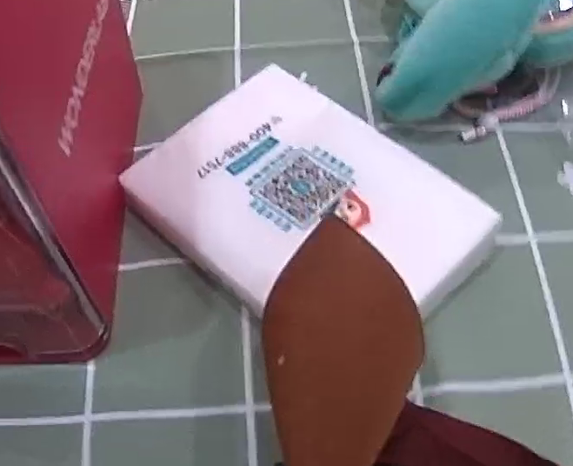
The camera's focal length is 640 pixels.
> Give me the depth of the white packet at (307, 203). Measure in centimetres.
19.1 cm from the camera.
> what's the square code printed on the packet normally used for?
It's scanned with a phone or reader to open a link or get information.
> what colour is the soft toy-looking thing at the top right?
It's teal.
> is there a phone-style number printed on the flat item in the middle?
Yes, there is.
